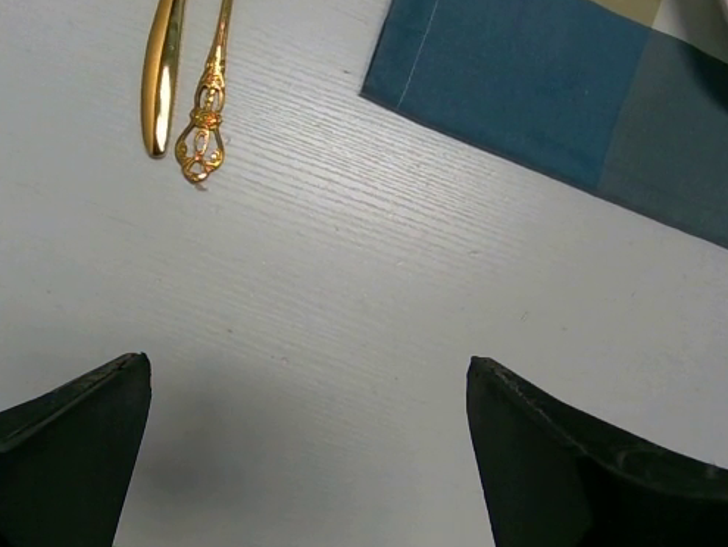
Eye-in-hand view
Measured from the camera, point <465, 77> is 13.0 inches away.
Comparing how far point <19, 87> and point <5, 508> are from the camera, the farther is point <19, 87>.
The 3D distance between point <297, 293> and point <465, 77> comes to 6.0 inches.
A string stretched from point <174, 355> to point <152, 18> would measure 7.1 inches.
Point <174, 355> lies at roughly 12.2 inches from the camera.
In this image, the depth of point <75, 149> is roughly 11.7 inches.
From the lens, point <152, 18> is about 11.9 inches away.
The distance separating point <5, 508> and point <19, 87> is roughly 11.0 inches.
